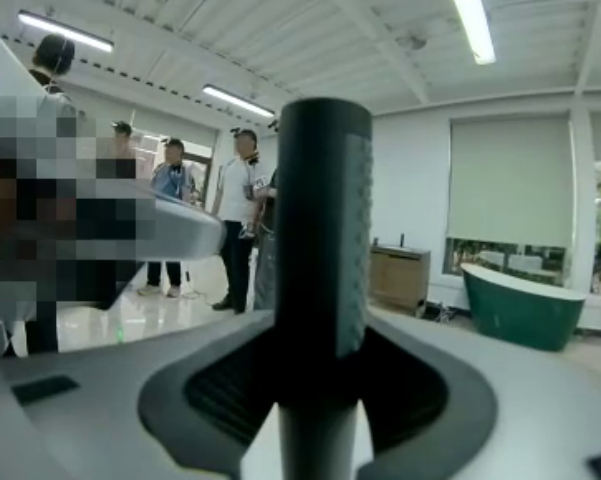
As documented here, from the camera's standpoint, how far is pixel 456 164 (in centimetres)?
274.7

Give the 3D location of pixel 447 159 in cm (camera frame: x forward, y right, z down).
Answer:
(278.4, 190.1, -97.6)

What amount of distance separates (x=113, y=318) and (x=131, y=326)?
208 mm

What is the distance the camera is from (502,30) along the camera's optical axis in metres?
1.298

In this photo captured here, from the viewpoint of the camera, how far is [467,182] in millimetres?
2677

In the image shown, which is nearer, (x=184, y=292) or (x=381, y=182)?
(x=184, y=292)

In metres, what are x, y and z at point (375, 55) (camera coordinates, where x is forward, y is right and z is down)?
(2.124, 0.782, -1.942)

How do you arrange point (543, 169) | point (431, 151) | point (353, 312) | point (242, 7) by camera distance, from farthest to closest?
1. point (431, 151)
2. point (543, 169)
3. point (242, 7)
4. point (353, 312)

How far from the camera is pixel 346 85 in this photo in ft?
9.400

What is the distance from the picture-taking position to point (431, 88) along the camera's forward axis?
2.559 meters

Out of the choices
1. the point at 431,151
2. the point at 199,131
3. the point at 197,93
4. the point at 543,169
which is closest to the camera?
the point at 543,169

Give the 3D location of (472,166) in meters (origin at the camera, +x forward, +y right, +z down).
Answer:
(2.614, 2.153, -0.844)

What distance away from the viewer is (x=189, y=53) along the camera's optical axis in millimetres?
2233

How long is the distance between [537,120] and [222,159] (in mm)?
5100

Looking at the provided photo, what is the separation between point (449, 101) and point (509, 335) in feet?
8.789

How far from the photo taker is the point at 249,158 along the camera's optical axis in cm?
232.7

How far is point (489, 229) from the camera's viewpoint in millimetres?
2567

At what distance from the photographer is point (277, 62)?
2.514 meters

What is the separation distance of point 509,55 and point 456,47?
60.1cm

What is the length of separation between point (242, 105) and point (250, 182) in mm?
1587

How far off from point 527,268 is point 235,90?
4.707m

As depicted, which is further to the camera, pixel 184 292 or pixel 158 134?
pixel 158 134

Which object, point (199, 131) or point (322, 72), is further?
point (199, 131)
